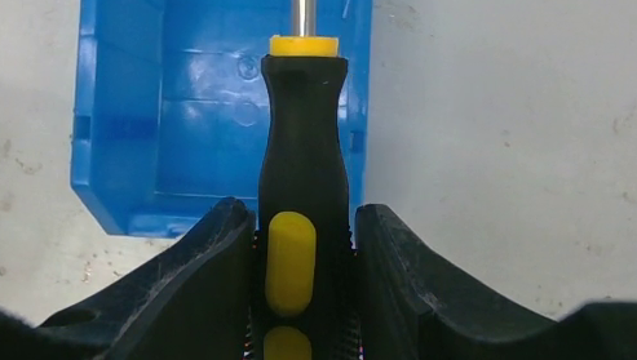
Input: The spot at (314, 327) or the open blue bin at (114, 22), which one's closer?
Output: The spot at (314, 327) is the nearer one.
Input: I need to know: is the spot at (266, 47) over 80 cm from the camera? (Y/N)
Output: N
